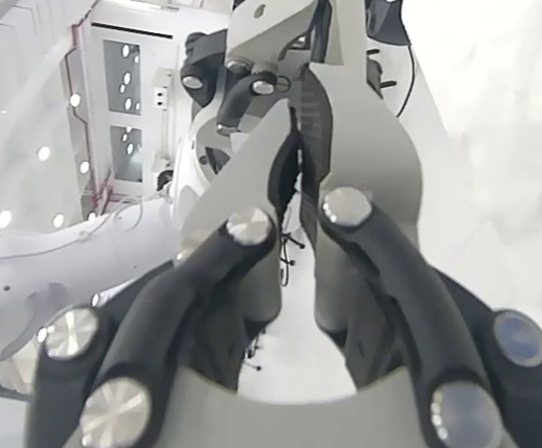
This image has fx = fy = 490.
Operator: Tell me the distance from the viewpoint to the point at (61, 153). Answer in metres. Roughly is fine.
Robot: 6.1m.
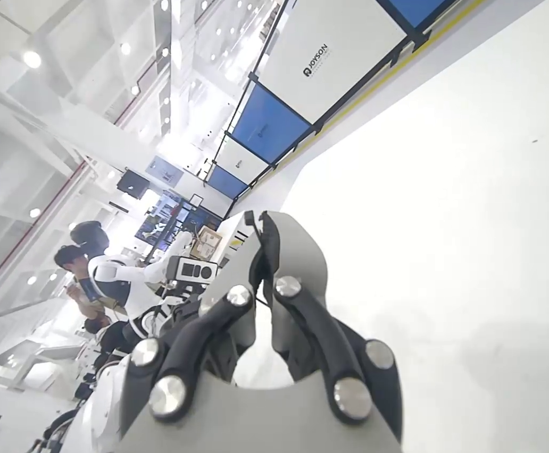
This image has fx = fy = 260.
Operator: Tell me the distance from the viewpoint to the point at (393, 16). Answer in metres. Roughly is fine.
Robot: 1.9m.
